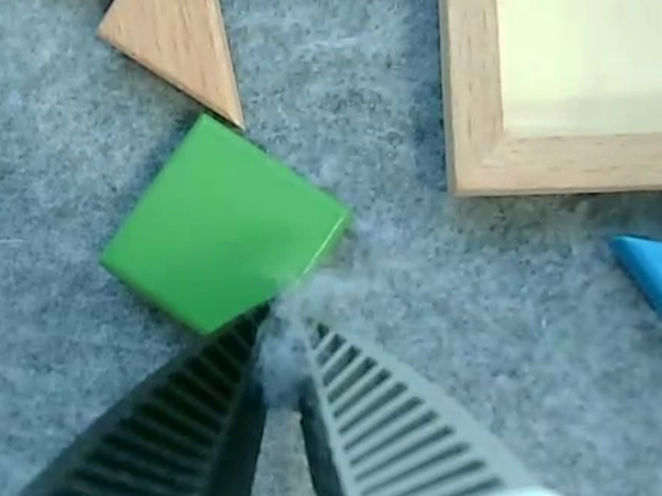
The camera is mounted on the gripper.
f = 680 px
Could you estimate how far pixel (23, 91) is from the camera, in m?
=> I'd estimate 0.141 metres.
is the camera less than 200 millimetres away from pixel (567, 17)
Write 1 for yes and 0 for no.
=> 1
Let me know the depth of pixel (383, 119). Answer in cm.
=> That's 13.8 centimetres.
